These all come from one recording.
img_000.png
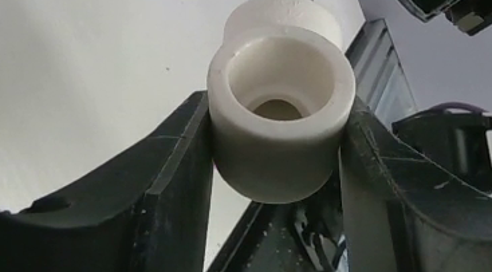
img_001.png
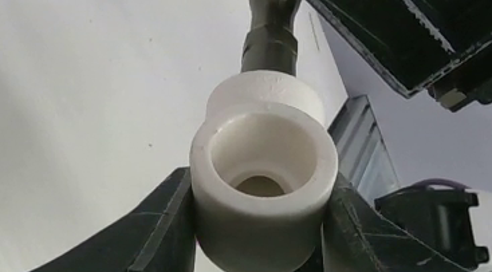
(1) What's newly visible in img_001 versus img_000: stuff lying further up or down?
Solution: up
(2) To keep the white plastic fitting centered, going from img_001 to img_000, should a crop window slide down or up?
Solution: up
